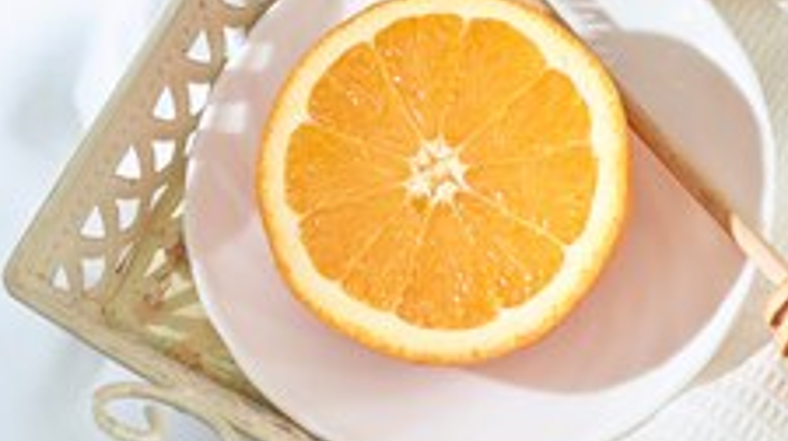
- width of the halved orange?
A. 13.0 centimeters
B. 7.8 centimeters
- B
- Report the depth value at the halved orange.
A. 77.1 centimeters
B. 108.5 centimeters
- A
